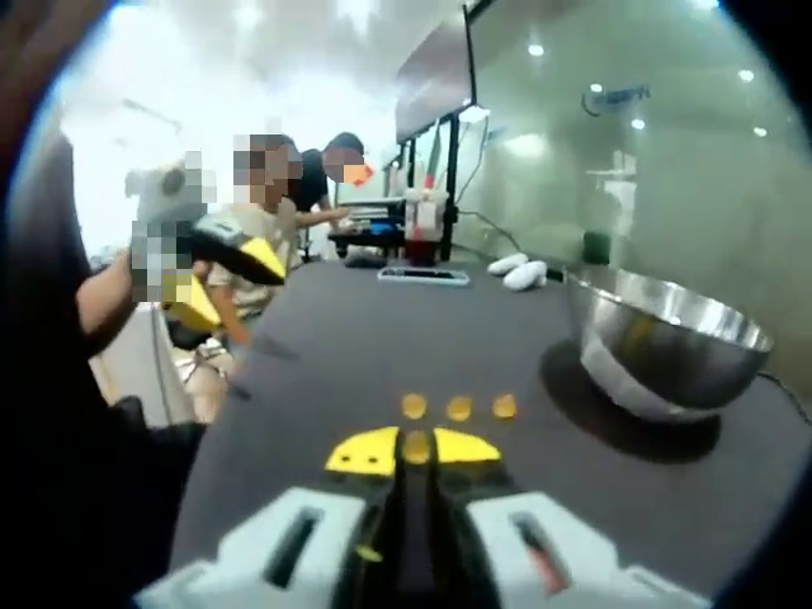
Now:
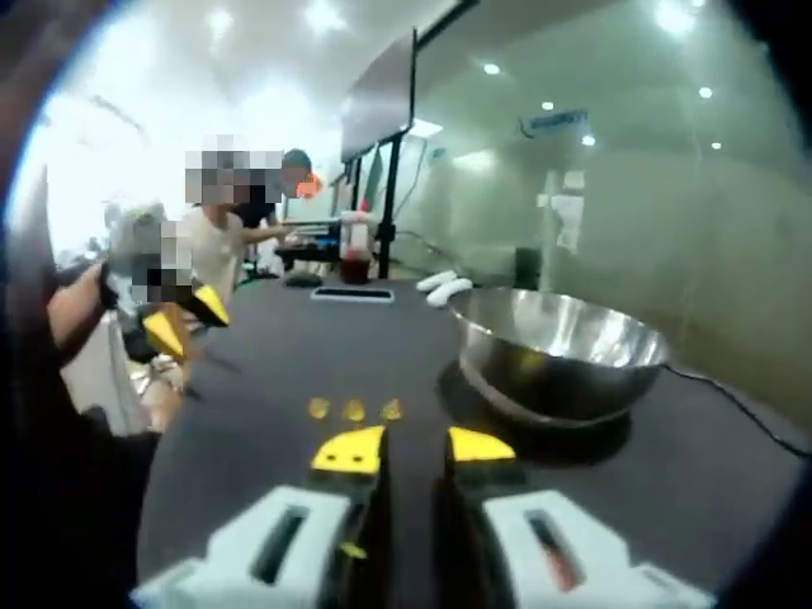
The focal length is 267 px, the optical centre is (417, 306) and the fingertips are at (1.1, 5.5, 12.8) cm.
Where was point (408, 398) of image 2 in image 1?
[514, 390]
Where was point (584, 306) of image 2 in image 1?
[685, 293]
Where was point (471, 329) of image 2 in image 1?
[601, 299]
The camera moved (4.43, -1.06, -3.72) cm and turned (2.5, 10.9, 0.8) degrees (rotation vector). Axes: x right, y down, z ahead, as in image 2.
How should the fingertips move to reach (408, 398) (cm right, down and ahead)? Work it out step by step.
In image 1: (514, 390)
Lens distortion: too large to triangulate
Estimated depth ≈ 22.9 cm
Right of the camera ≈ -0.7 cm
Down from the camera ≈ 8.3 cm
From the fingertips = (right, down, depth) − fingertips = (-0.7, 8.3, 22.9) − (1.1, 5.5, 12.8) = (-1.8, 2.8, 10.1) cm
Between the fingers? no
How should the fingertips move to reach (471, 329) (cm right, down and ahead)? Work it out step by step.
In image 1: (601, 299)
Lens distortion: too large to triangulate
Estimated depth ≈ 16.1 cm
Right of the camera = (x − centre x) × depth ÷ focal length = (471 − 417) × 16.1 ÷ 267 = 3.3 cm
Down from the camera = (y − centre y) × depth ÷ focal length = (329 − 306) × 16.1 ÷ 267 = 1.4 cm
From the fingertips = (right, down, depth) − fingertips = (3.3, 1.4, 16.1) − (1.1, 5.5, 12.8) = (2.2, -4.1, 3.3) cm
Between the fingers? no
